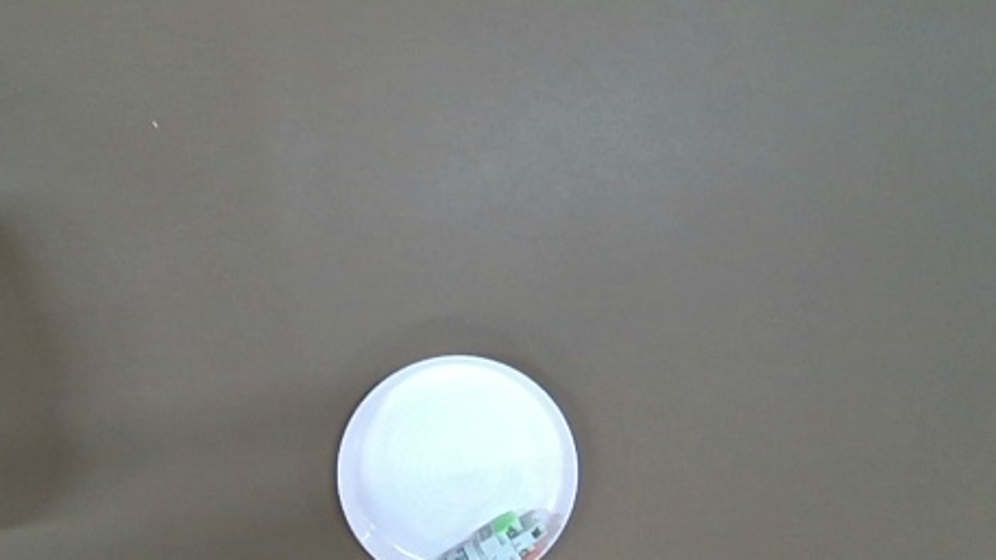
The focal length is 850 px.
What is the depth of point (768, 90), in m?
0.630
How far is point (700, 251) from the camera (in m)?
0.645
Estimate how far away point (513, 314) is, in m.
0.651
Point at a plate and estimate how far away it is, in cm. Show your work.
Pixel: (456, 443)
Edges: (338, 472), (576, 472)
Span in pixels = 576 - 338 = 238 px
Real span ~ 18.4 cm
Depth = focal length * real span / span in pixels = 850 * 18.4 / 238 = 65.7 cm
